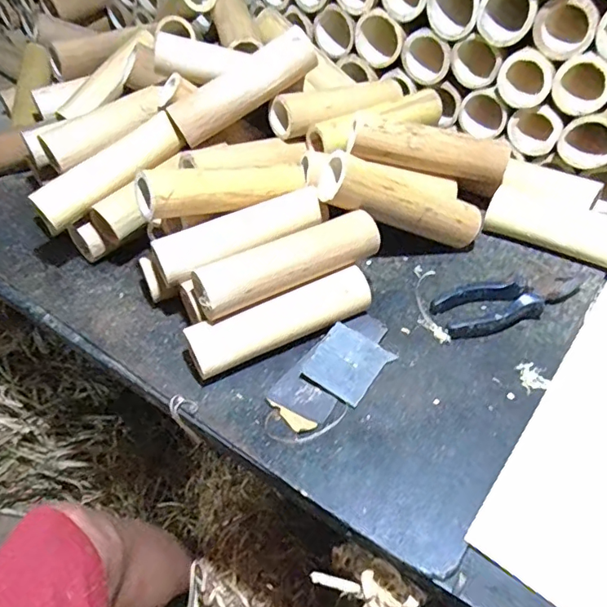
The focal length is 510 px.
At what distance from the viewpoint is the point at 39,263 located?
0.618m

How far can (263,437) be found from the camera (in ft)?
1.402

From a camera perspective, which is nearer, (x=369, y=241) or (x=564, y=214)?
(x=369, y=241)

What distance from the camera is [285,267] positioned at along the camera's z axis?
18.30 inches

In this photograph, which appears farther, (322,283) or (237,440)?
(322,283)

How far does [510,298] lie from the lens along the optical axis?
50.5 centimetres

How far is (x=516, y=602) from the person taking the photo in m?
0.335

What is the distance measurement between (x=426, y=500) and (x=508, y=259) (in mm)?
311

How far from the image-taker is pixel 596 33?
1.674ft

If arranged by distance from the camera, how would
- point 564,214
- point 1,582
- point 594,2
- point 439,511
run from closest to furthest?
point 439,511 < point 1,582 < point 594,2 < point 564,214

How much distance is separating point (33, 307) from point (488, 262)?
0.513m

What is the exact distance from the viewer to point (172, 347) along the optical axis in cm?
50.4

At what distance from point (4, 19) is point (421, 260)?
104.0cm

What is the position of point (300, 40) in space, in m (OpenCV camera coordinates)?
(-0.003, -0.298, 0.571)

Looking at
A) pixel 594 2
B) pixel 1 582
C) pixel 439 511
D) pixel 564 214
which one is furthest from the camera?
pixel 564 214

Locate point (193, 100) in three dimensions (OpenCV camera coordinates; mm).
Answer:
(-124, -229, 569)

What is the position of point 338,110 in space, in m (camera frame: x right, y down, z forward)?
(0.043, -0.235, 0.615)

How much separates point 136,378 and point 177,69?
14.62 inches

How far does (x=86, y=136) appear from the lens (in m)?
0.608

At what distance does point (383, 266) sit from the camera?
0.577 metres

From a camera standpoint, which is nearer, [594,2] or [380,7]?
[594,2]

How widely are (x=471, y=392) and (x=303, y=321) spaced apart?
0.167m

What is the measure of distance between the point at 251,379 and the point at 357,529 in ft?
0.539
